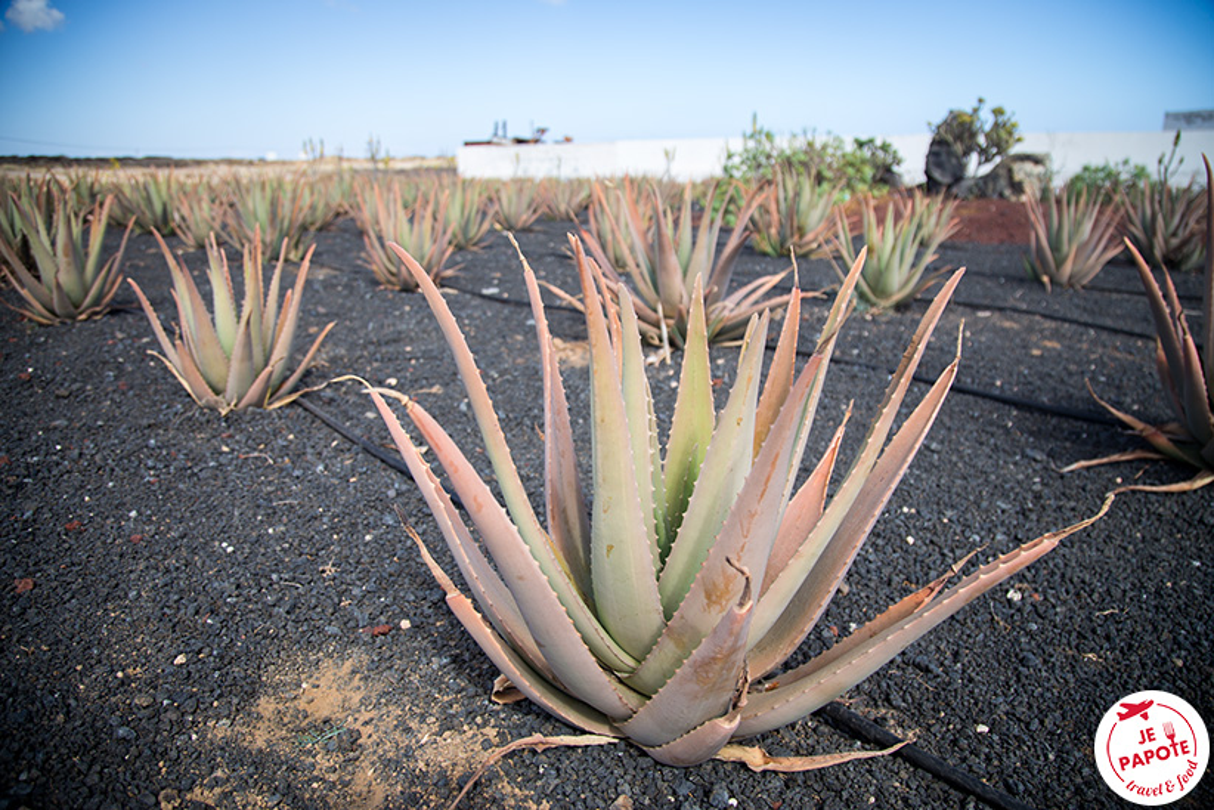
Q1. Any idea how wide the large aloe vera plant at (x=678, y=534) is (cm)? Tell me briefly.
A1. About 60.1 cm, judging by the image.

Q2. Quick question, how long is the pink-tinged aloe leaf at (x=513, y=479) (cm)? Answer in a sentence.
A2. It's about 47.2 cm long.

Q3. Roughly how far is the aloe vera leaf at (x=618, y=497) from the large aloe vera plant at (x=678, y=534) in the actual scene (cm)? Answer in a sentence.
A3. I get 8.3 cm.

